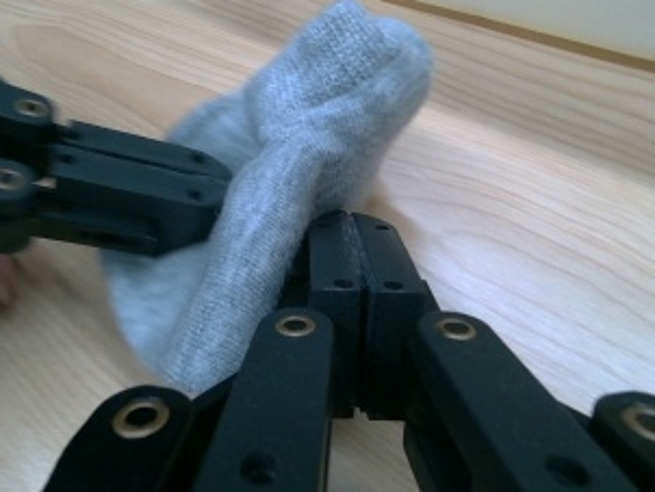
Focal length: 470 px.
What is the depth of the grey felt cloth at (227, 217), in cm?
8.9
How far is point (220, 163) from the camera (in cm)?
10.1
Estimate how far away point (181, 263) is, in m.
0.097
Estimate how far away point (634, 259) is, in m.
0.112
